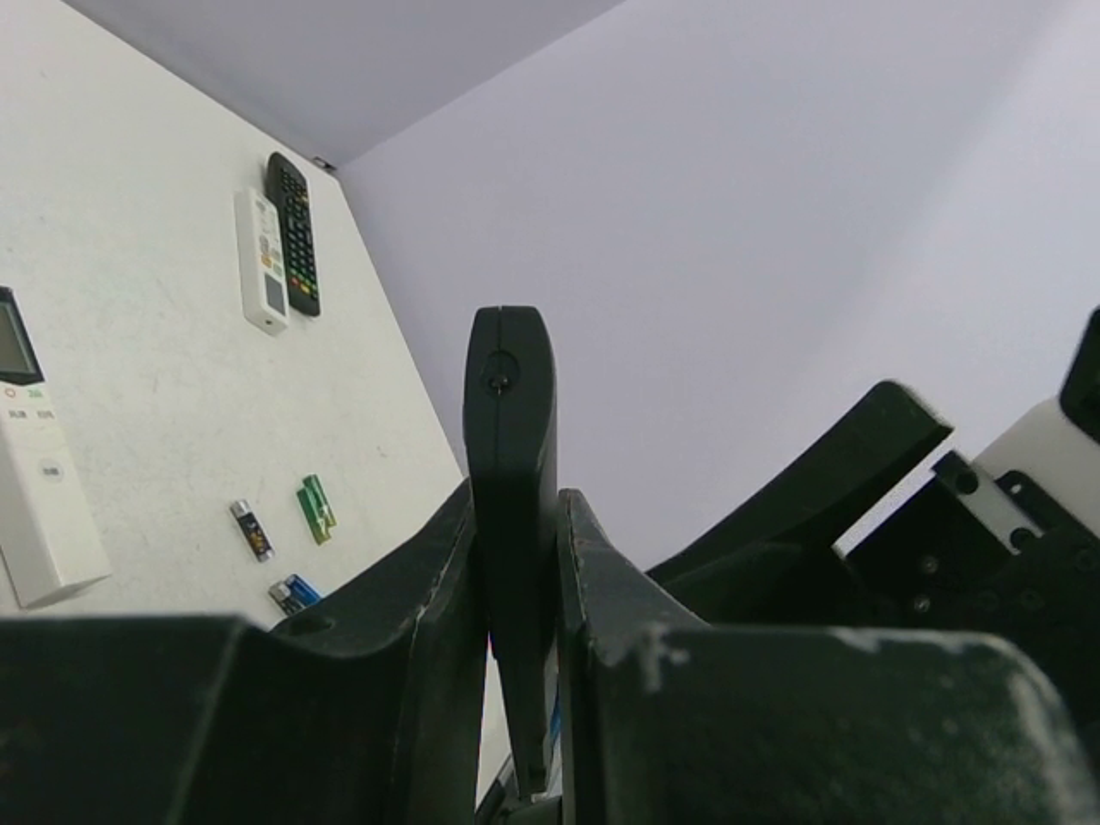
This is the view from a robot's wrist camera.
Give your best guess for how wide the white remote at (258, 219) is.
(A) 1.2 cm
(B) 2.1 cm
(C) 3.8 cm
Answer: (C) 3.8 cm
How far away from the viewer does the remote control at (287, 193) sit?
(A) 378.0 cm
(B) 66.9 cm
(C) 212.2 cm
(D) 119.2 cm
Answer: (B) 66.9 cm
